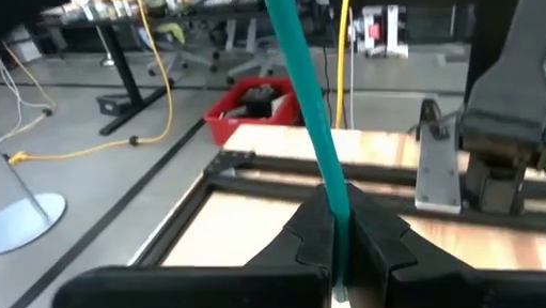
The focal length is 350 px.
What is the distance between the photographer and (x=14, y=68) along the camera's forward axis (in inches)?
157.33

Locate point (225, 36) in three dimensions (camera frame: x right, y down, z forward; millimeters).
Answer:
(-430, -1087, 3217)

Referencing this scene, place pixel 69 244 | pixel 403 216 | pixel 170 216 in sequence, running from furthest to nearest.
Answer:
1. pixel 69 244
2. pixel 170 216
3. pixel 403 216

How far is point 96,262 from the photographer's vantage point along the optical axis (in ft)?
5.00

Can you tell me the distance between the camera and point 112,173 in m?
2.07

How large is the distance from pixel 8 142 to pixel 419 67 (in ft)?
10.16

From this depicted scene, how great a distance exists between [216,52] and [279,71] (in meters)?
0.95

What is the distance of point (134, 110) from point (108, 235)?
1.29 meters

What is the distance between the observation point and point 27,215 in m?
1.85

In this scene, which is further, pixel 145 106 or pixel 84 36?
pixel 84 36

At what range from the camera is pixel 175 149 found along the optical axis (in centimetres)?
217.8

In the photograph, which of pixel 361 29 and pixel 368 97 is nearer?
pixel 368 97

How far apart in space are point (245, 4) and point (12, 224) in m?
1.57

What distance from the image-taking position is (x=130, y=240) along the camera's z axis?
5.232 ft

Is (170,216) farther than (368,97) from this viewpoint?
No

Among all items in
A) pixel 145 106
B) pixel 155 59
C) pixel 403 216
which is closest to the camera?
pixel 403 216

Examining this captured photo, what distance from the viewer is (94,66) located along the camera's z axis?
12.598 ft

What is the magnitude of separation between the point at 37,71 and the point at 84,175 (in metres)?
2.65

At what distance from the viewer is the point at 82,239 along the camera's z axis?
5.435 ft

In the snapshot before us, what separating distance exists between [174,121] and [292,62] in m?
2.52

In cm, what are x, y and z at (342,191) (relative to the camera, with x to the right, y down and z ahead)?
(1.8, 0.9, 8.6)

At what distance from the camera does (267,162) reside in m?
0.51

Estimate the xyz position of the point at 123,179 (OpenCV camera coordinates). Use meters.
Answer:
(-0.832, 0.139, 2.009)
